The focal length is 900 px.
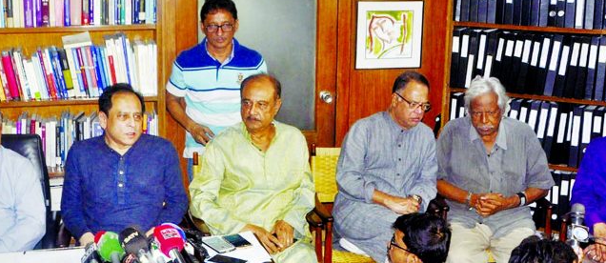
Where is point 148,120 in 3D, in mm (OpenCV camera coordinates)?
(-821, -58, 4814)

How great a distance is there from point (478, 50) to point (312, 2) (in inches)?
37.8

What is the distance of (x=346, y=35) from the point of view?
4.96 metres

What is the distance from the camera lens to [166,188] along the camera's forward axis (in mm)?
3811

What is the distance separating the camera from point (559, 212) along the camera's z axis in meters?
4.96

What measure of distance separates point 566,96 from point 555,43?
0.30 m

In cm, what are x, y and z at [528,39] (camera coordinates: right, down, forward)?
(122, -50, 481)

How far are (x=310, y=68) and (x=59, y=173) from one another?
145 centimetres

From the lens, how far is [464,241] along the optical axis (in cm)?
402

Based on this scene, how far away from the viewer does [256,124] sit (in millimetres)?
3807

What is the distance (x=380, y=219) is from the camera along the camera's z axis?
13.1 ft

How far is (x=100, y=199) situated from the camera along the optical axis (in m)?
3.71

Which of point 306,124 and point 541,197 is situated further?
point 306,124

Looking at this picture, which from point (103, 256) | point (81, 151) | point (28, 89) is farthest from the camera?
point (28, 89)

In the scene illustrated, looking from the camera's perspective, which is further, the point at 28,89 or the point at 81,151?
the point at 28,89

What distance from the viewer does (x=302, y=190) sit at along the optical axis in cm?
392

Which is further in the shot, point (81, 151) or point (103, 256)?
point (81, 151)

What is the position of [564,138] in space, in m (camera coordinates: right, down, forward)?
(1.42, 0.04, 4.82)

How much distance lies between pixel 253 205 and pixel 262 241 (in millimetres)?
275

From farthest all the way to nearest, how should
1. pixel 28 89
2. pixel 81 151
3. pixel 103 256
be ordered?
pixel 28 89, pixel 81 151, pixel 103 256

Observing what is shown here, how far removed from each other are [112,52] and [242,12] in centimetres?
72

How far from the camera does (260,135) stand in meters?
3.89

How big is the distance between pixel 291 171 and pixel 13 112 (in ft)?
5.65
